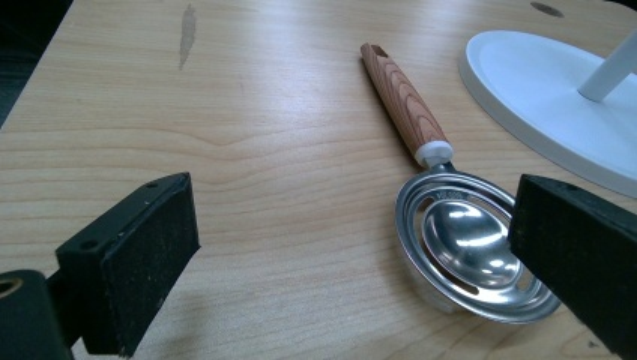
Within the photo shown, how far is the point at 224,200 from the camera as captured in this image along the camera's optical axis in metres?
0.141

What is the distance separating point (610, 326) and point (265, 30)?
25.2 centimetres

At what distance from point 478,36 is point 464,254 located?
246 millimetres

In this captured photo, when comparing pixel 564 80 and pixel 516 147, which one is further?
pixel 564 80

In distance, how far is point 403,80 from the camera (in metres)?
0.201

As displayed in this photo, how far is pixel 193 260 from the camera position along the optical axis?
0.121 m

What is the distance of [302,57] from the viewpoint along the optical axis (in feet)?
0.759

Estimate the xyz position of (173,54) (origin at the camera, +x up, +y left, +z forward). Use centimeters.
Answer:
(7.9, 9.1, 20.4)

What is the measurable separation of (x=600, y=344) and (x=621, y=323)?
0.310 feet

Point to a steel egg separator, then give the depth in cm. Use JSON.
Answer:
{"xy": [470, 251], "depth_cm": 13.2}

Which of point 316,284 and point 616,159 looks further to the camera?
point 616,159

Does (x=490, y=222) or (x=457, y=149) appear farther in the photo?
(x=457, y=149)

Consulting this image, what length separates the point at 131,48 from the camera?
200mm

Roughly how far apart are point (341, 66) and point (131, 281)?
20.5 cm

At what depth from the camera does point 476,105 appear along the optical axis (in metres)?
0.236

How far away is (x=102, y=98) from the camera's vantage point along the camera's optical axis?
0.167 metres

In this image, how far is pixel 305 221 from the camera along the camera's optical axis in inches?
5.58

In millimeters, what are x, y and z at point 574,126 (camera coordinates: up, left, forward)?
(37, -177, 224)
